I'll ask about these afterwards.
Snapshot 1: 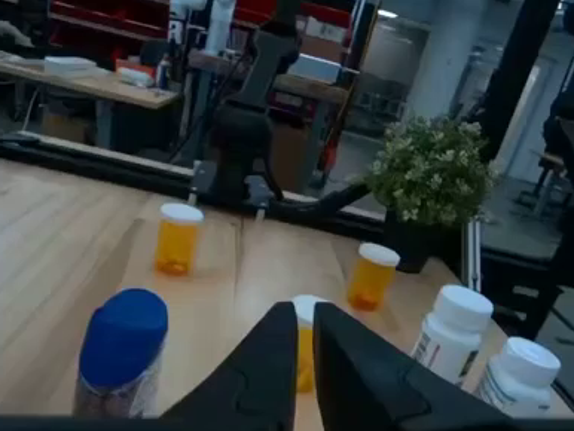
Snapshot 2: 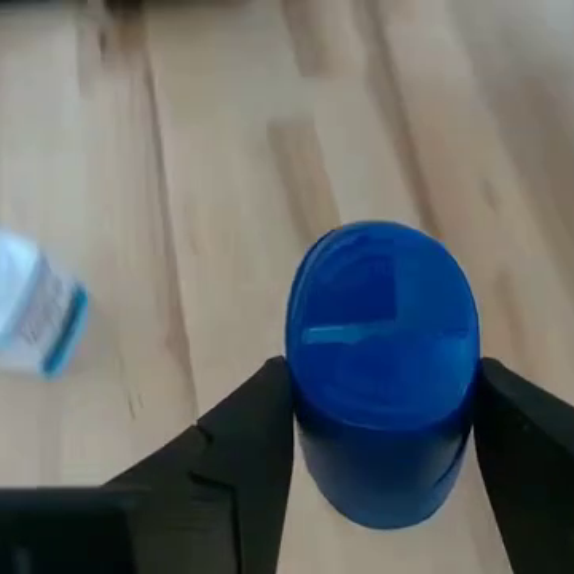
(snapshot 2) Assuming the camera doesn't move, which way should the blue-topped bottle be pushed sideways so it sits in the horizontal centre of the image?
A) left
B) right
A) left
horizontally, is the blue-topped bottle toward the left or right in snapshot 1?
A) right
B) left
B) left
